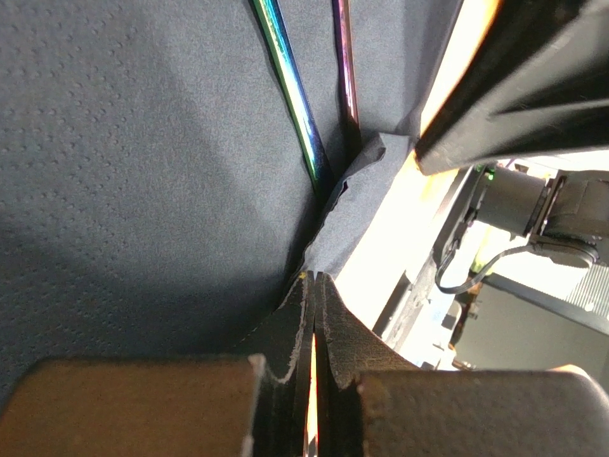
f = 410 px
- estimated depth of pixel <93, 225>: 0.07 m
- 3D dist pixel <93, 225> to pixel <582, 174>: 0.43 m
- pixel <557, 129> vs pixel <163, 282> farther: pixel <557, 129>
- pixel <582, 174> z-depth: 0.37 m
